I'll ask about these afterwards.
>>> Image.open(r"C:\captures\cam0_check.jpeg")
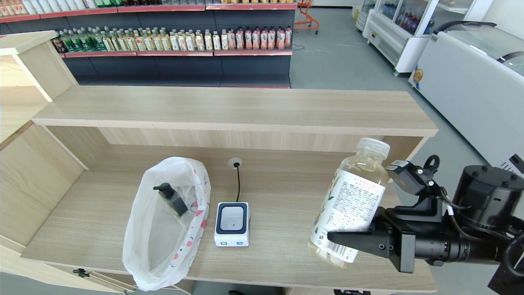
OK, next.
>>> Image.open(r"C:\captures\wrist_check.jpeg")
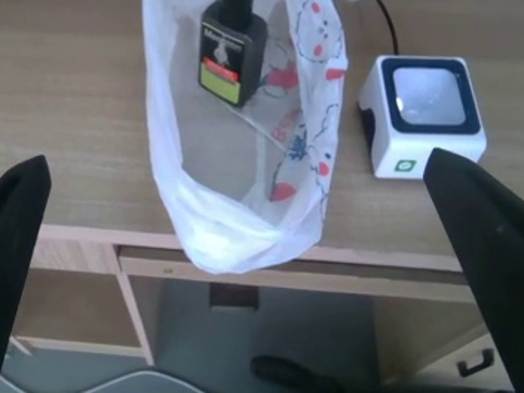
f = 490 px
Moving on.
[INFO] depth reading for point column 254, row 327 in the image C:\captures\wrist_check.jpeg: 108 cm
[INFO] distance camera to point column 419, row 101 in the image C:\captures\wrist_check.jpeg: 48 cm
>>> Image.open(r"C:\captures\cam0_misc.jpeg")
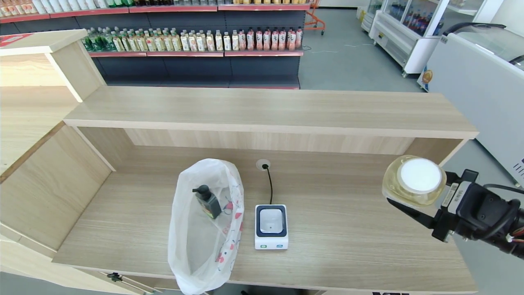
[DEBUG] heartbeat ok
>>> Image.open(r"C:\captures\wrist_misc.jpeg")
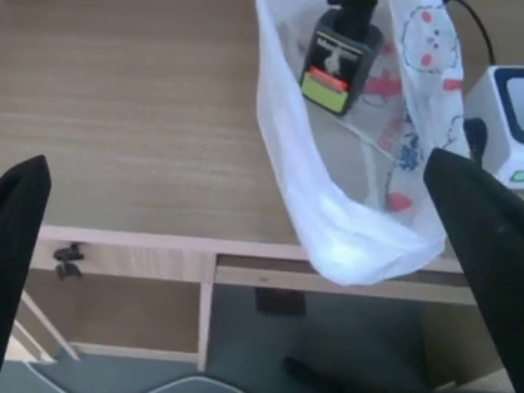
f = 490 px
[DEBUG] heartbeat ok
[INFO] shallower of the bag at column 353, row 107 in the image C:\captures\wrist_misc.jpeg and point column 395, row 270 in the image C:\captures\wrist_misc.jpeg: point column 395, row 270 in the image C:\captures\wrist_misc.jpeg
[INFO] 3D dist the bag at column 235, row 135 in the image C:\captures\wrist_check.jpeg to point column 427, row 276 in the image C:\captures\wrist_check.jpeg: 24 cm
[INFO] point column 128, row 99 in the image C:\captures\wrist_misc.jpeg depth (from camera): 51 cm
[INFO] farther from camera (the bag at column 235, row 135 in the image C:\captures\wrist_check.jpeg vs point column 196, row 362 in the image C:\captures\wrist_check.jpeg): point column 196, row 362 in the image C:\captures\wrist_check.jpeg
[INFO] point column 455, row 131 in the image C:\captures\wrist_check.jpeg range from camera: 47 cm
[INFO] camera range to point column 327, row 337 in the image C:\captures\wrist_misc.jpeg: 109 cm
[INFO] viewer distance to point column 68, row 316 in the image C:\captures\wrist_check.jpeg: 91 cm
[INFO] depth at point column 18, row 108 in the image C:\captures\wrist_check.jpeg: 48 cm
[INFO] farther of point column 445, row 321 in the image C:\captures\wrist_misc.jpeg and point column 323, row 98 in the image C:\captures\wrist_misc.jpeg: point column 445, row 321 in the image C:\captures\wrist_misc.jpeg
